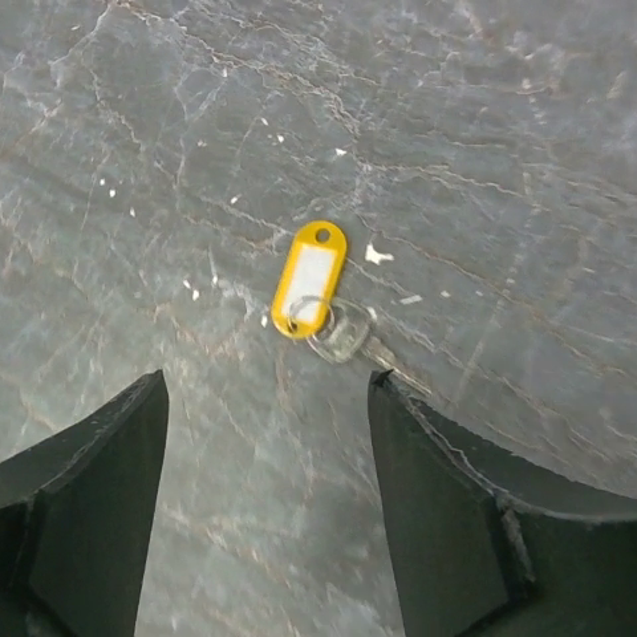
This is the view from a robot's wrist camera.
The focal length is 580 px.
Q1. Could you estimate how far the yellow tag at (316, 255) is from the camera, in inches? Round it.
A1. Its depth is about 9 in.

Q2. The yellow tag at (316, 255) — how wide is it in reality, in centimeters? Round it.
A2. roughly 2 cm

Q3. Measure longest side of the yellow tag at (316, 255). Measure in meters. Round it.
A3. close to 0.05 m

